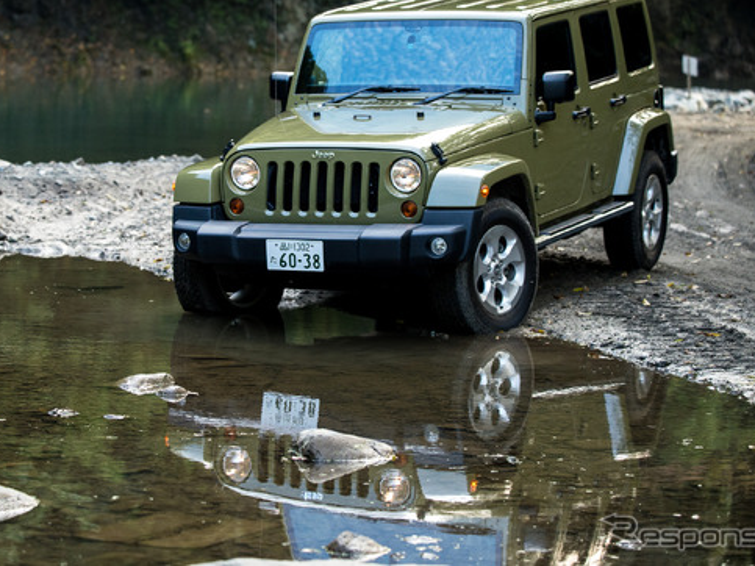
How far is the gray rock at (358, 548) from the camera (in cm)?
941.2
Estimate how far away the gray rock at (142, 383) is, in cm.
1394.4
